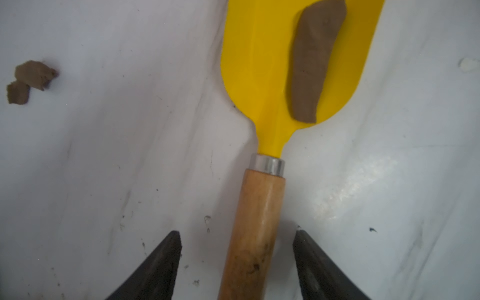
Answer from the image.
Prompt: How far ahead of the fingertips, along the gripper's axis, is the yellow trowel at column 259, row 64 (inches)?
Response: 1.2 inches from the fingertips.

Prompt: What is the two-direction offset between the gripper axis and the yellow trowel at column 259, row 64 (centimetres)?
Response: Go 1.1 centimetres to the right and 8.4 centimetres up.

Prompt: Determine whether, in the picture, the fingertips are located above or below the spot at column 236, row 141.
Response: The fingertips appear below the spot at column 236, row 141 in the picture.

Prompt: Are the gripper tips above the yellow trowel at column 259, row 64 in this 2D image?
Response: No.

